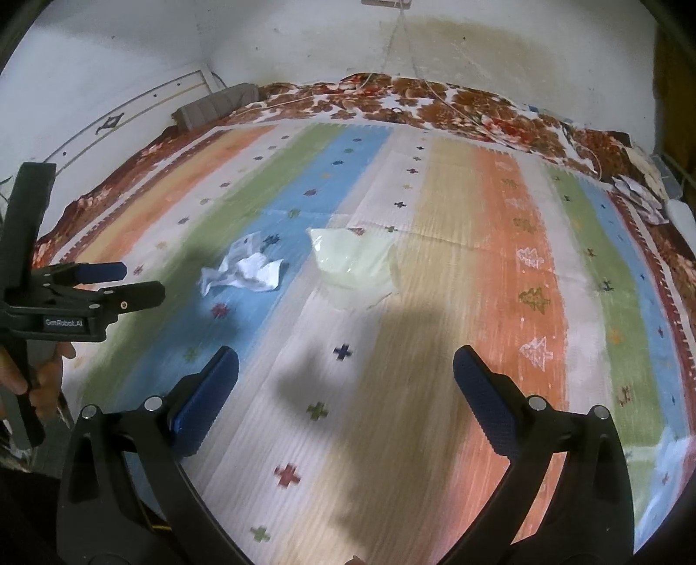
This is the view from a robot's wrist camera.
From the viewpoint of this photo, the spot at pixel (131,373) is 21cm away.
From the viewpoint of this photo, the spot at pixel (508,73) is 61cm away.
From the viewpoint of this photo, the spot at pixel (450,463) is 16cm away.
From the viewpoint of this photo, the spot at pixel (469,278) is 28cm away.
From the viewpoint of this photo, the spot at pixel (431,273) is 29cm away.
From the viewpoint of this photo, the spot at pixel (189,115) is 82cm away.
